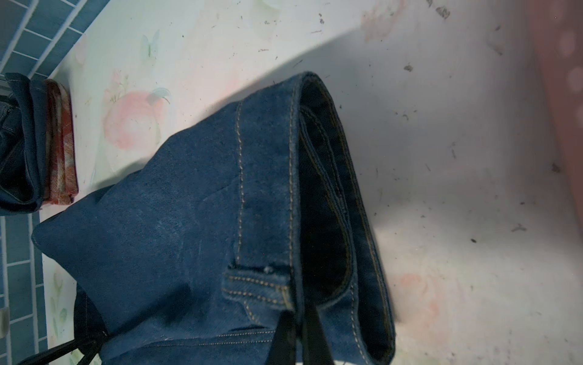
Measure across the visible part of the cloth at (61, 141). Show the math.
Actual span ≈ 21.0 cm
Edge pixels: (61, 85), (61, 204)
Span in the image = 204 - 85 = 119 px
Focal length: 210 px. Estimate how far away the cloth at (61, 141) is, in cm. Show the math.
Depth = focal length * actual span / span in the image = 210 * 21.0 / 119 = 37.1 cm
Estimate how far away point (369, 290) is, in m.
0.135
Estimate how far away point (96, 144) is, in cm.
34.6
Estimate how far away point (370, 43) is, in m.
0.143
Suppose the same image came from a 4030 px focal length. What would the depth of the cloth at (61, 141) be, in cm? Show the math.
Depth = focal length * actual span / span in the image = 4030 * 21.0 / 119 = 711.2 cm
